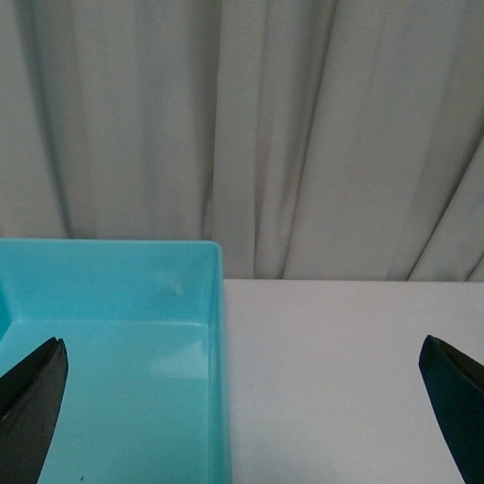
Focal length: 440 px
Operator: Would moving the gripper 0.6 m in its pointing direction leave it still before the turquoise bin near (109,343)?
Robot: No
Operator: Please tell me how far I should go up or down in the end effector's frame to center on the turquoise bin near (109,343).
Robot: It's 24.4 cm down in the gripper's frame.
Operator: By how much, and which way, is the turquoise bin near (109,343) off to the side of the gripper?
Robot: Best guess: 9.9 cm left.
